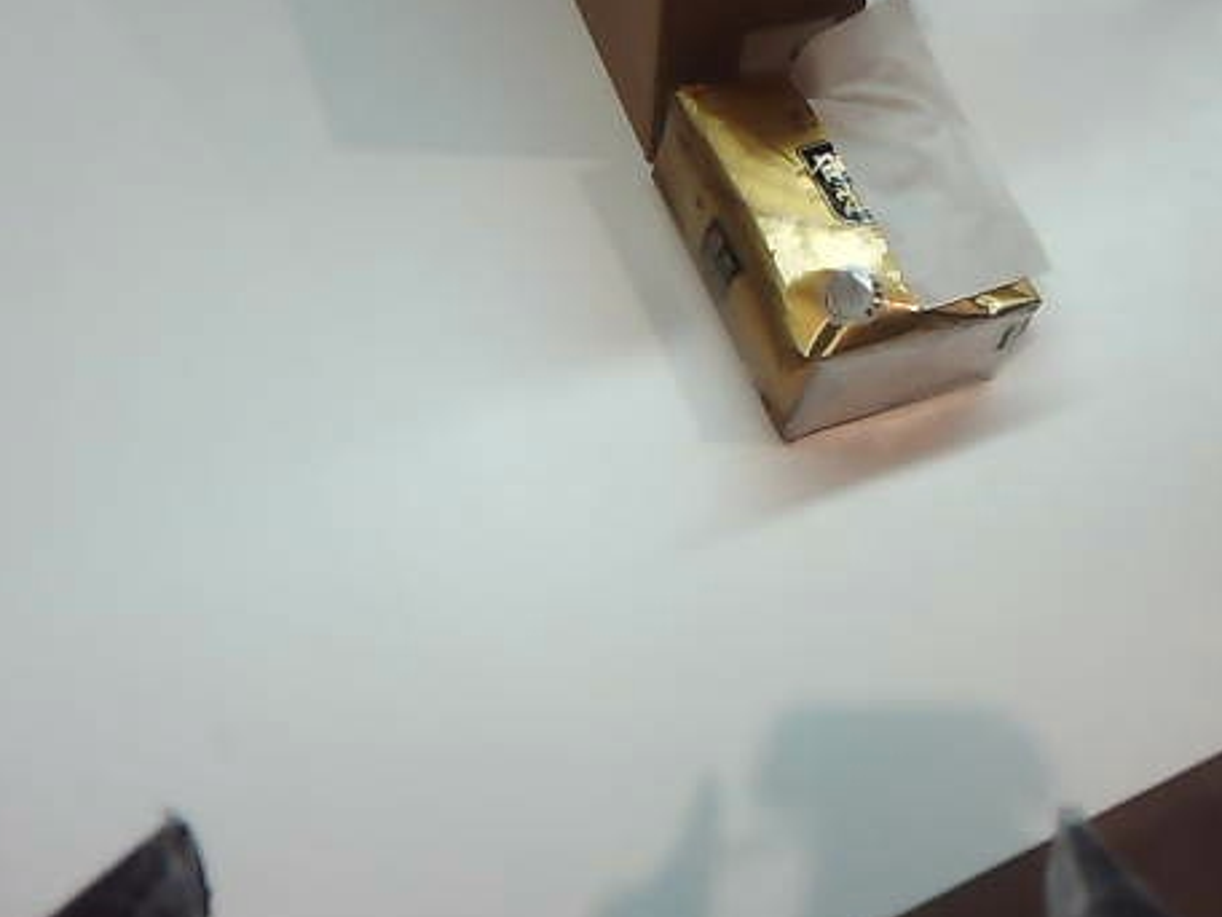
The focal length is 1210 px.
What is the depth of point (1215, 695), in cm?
44.8
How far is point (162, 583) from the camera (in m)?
0.408
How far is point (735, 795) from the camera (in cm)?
40.3
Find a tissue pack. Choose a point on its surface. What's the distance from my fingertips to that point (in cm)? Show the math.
Where the fingertips would meet: pixel (622, 869), depth ≈ 9.5 cm
Tissue pack: pixel (840, 344), depth ≈ 43.1 cm
Ahead = object depth − fingertip depth = 43.1 − 9.5 = 33.6 cm
Right of the fingertips ≈ 4.4 cm
Down from the fingertips ≈ -5.1 cm
Distance = √(ahead² + right² + down²) = √(33.6² + 4.4² + (-5.1)²) = 34.3 cm
